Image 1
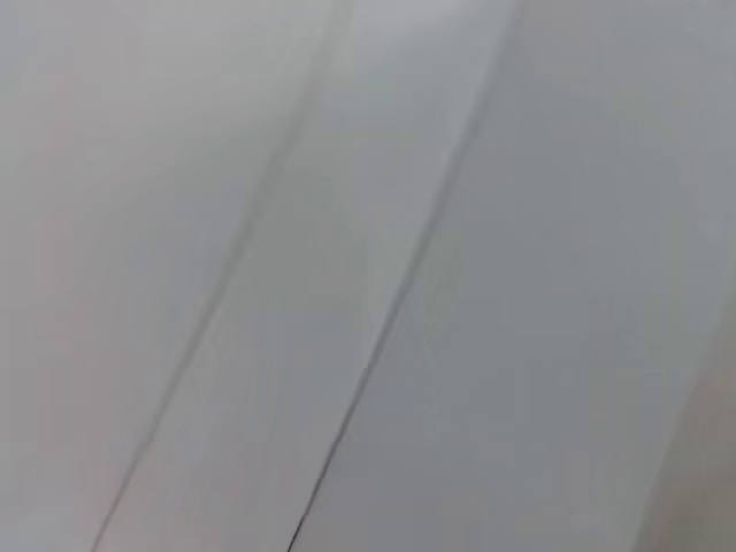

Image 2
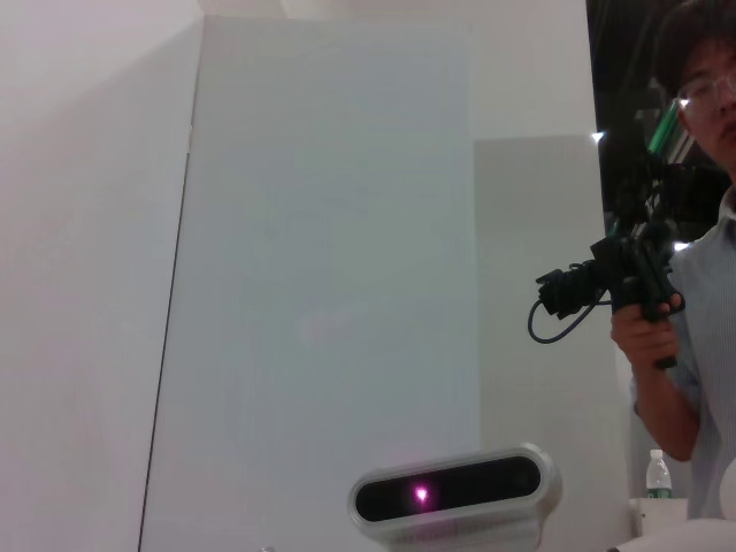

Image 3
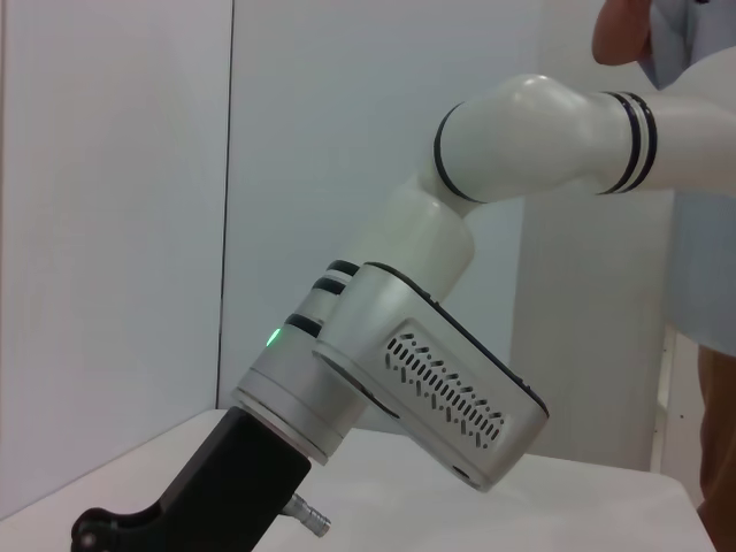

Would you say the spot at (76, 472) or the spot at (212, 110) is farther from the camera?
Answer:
the spot at (212, 110)
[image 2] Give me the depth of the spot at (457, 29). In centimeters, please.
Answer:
98.9 cm
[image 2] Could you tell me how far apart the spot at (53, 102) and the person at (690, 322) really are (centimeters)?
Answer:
84.0 cm
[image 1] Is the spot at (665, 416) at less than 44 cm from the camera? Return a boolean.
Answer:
false
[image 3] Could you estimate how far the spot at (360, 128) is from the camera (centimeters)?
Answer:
87.3 cm
